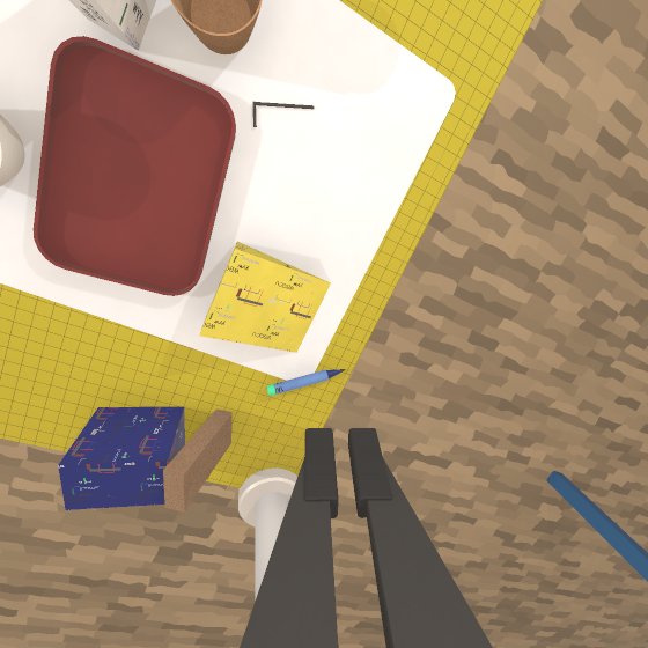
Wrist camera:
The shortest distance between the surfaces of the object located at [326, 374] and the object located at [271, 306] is 3.1cm.
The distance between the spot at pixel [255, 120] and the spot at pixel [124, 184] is 13.8cm.
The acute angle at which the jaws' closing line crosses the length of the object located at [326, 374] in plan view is 13 degrees.
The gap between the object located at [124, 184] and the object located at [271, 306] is 2.1cm.
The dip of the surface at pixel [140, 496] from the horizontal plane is 0 degrees.
